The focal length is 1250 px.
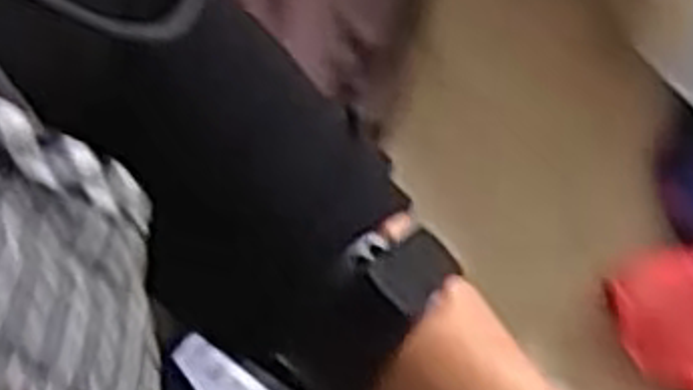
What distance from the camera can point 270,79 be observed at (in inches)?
16.96

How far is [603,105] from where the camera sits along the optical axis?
2.056ft

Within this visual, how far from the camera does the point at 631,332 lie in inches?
22.12

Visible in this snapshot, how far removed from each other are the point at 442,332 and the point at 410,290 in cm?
1.8

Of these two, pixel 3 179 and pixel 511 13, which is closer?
pixel 3 179

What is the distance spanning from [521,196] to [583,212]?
3.6 centimetres

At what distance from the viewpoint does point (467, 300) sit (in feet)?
1.360

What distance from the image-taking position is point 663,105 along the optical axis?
60.6 centimetres

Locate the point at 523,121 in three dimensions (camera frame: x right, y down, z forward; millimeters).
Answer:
(92, -38, 648)

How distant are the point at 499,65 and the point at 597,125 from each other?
0.067 meters

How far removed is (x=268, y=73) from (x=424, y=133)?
24.7cm

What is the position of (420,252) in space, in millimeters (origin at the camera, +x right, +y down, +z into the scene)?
(25, 19, 421)

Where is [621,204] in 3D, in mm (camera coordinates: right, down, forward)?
(136, 5, 611)

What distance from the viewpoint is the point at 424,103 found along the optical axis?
670mm

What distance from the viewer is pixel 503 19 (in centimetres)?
66.2

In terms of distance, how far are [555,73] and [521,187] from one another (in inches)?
2.48

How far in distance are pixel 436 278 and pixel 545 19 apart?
10.69 inches

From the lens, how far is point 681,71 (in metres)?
0.569

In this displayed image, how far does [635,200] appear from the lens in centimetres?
60.6
